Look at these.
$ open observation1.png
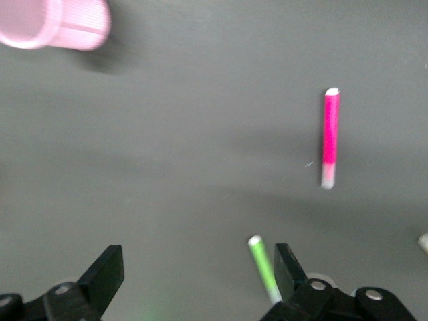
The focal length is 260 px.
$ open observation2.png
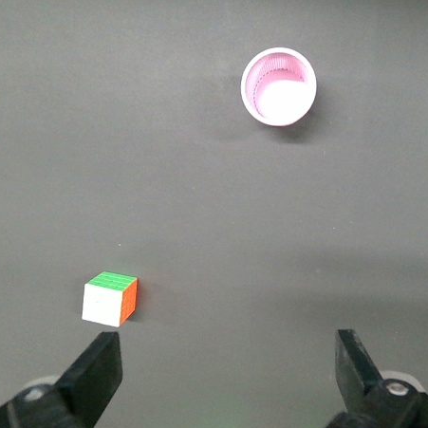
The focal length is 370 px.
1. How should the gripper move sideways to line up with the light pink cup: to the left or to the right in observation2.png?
right
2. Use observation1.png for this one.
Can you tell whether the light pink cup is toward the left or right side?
left
